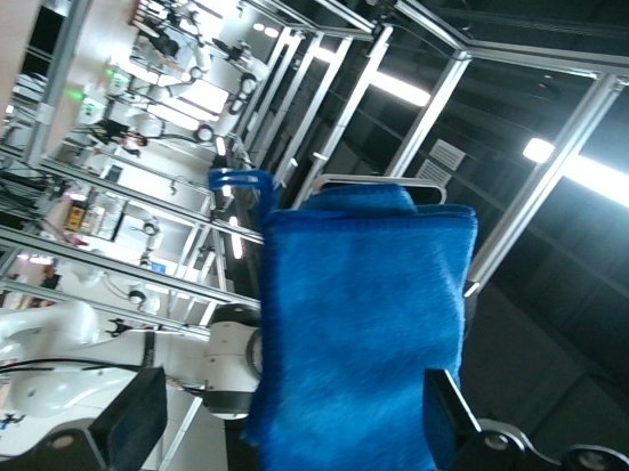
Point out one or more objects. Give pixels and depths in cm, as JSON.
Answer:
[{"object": "towel", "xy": [354, 339], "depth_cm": 17.7}]

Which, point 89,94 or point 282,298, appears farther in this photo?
point 89,94

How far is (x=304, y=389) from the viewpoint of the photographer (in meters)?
0.173

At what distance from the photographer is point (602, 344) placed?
2238mm

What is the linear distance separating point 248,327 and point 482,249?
57.7cm

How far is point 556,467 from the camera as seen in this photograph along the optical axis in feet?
0.335

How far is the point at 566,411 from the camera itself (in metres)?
2.046

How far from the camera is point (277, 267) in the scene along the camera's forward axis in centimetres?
17.1

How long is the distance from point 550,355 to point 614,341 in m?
0.333

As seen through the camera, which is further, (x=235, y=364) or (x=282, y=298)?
(x=235, y=364)

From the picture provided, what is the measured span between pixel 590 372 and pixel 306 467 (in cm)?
236.5

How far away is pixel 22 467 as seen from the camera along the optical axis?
0.343 ft

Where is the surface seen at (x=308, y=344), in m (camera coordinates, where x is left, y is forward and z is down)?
(0.002, 0.173, 0.043)

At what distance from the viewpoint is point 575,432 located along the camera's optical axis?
1985 millimetres

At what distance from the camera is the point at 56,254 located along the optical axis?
1478mm

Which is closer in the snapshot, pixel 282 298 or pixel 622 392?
pixel 282 298

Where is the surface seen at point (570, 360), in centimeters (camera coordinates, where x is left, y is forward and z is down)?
(-123.0, 209.7, 60.4)

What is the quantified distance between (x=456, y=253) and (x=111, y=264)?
159.3cm
